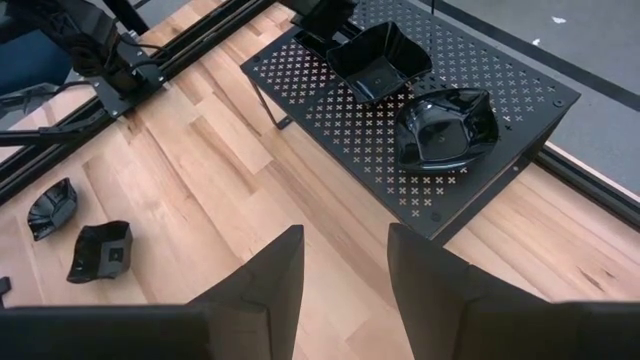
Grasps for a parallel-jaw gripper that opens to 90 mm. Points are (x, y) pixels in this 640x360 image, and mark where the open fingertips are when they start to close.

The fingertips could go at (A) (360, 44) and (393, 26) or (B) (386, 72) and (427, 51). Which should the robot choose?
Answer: B

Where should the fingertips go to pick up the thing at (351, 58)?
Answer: [[384, 74], [412, 36]]

